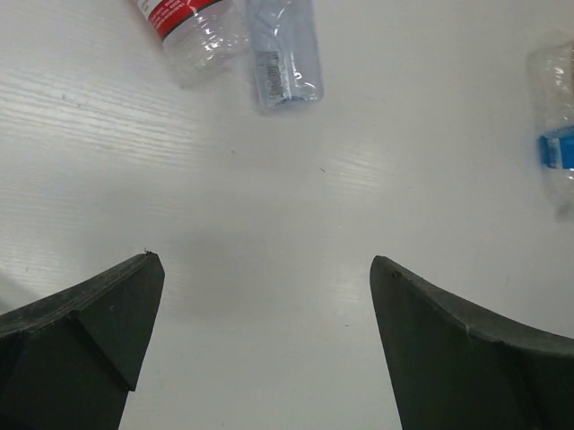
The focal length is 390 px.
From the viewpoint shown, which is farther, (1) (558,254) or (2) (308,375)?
(1) (558,254)

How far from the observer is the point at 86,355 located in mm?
91

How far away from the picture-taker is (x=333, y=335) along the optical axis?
415mm

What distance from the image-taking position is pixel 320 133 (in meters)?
0.380

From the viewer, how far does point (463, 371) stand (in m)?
0.074

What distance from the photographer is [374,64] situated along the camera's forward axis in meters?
0.393

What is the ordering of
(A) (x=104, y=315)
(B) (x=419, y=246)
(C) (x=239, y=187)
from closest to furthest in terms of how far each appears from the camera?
(A) (x=104, y=315) < (C) (x=239, y=187) < (B) (x=419, y=246)

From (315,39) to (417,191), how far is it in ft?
0.660

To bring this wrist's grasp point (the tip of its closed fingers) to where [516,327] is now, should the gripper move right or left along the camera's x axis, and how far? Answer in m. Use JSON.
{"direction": "right", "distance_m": 0.055}

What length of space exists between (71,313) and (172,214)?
0.841 feet

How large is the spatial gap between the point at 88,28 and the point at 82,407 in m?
0.298

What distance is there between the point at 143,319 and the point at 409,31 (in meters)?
0.394

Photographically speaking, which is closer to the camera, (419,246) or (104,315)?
(104,315)

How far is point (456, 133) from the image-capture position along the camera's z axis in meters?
0.444

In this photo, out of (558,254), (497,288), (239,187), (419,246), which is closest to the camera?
(239,187)

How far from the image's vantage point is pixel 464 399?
0.243ft

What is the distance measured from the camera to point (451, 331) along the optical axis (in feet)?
0.260

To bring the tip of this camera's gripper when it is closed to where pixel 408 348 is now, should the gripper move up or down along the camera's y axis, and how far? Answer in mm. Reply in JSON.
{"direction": "down", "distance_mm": 18}

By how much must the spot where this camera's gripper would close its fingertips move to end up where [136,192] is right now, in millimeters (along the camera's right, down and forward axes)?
(-117, -37, 173)

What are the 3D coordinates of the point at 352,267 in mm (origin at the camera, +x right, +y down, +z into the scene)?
(69, 56, 413)

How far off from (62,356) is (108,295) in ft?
0.075

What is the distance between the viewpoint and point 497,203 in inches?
18.94

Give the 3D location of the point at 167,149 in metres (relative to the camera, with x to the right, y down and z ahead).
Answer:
(-0.102, -0.056, 0.327)

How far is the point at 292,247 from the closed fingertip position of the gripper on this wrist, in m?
0.236

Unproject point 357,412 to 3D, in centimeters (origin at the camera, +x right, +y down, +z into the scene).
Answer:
(8.0, 22.6, 44.1)

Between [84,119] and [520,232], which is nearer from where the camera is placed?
[84,119]

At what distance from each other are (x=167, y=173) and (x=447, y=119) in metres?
0.308
